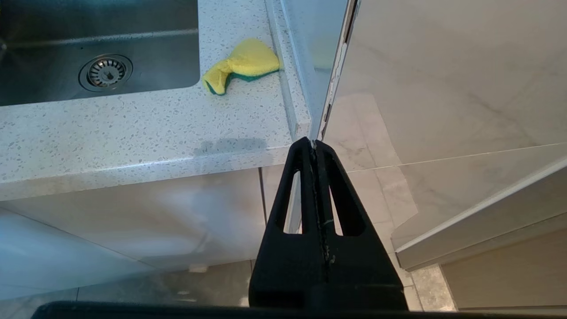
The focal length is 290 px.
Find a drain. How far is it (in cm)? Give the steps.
Position in the image: (105, 73)
Endpoints: (79, 73), (131, 73)
Apparent size = 131 − 79 = 52 px
Real size ≈ 11.7 cm
Distance = focal length × real size ÷ apparent size = 290 × 11.7 ÷ 52 = 65.2 cm
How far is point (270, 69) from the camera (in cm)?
35.8
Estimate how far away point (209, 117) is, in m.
0.33
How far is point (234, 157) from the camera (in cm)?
31.9
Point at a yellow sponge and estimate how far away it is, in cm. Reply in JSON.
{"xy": [253, 62], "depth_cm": 35.2}
